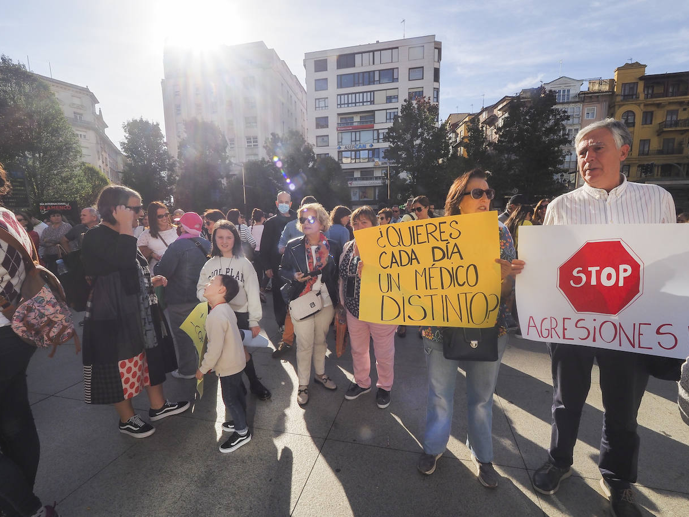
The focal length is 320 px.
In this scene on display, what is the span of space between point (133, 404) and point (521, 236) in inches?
157

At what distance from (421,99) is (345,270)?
1119 inches

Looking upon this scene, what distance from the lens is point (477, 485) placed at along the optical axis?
226 centimetres

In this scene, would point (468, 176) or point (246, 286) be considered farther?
point (246, 286)

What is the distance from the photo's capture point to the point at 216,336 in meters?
2.68

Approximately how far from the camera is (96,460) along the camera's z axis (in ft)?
8.79

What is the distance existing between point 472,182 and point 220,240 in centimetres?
235

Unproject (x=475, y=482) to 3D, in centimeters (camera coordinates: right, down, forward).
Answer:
(95, 161, 228)

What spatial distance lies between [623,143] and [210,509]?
3579 mm

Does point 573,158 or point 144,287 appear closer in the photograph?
point 144,287

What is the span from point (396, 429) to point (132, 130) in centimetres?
3695

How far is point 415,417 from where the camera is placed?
308 cm

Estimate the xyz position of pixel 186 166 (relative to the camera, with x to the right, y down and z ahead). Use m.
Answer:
(-14.59, -8.60, 30.84)

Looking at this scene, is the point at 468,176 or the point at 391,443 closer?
the point at 468,176

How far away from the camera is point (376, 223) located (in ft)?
12.3

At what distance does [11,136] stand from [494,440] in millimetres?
27551

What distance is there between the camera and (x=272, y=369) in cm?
419

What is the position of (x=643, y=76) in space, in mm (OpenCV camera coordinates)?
(33960, -20663, 34827)

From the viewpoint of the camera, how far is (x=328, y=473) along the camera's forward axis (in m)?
2.44

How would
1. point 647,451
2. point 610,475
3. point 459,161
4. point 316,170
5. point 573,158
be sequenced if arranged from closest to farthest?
point 610,475 < point 647,451 < point 459,161 < point 316,170 < point 573,158

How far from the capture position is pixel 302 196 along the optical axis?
98.9ft

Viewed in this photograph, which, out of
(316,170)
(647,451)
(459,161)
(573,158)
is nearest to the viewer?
(647,451)

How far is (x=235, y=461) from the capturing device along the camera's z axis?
2600mm
